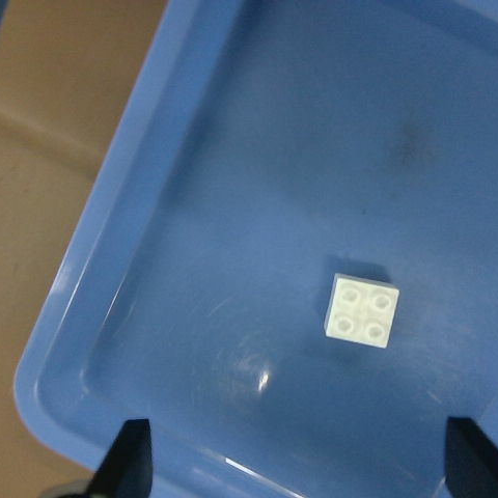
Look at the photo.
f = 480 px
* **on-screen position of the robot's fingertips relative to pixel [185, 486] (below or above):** above
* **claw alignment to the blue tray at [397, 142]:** right: 6.2cm, then up: 10.6cm
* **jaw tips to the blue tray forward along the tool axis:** 11.5cm
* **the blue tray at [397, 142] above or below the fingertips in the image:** above
